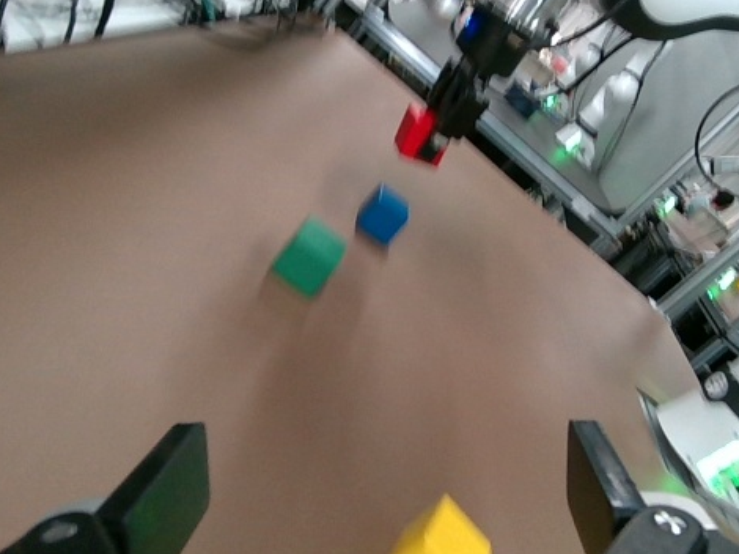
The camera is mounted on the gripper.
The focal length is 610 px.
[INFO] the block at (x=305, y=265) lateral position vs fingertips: left: 10.7 centimeters
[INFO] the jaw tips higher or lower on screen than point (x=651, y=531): higher
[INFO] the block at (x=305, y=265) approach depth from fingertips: 41.4 centimeters
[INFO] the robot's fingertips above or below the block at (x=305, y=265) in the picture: below
